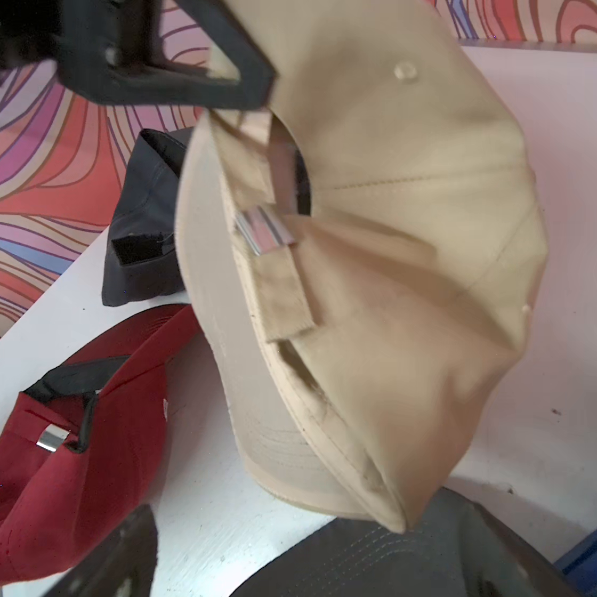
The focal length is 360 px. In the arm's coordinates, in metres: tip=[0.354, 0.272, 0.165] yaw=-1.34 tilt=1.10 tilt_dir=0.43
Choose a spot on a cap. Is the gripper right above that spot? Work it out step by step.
Cap: pixel (74, 458)
Spot straight below the gripper: (403, 555)
Offset right in the image ≈ -0.155 m
Offset up in the image ≈ 0.039 m
Image right, in the arm's axes = (cos(yaw), sin(yaw)) = (cos(-1.34), sin(-1.34)) = (0.229, -0.973)
Image up, in the arm's axes = (-sin(yaw), cos(yaw)) = (0.973, 0.229)
Move = offset right × image right + offset up × image up = -0.155 × (0.229, -0.973) + 0.039 × (0.973, 0.229) = (0.002, 0.160) m
New position = tip + move = (0.354, 0.272) + (0.002, 0.160) = (0.356, 0.432) m
Length of the move = √(0.002² + 0.160²) = 0.160 m
Lined up (within 0.02 m)? 0.160 ≥ 0.02, so no
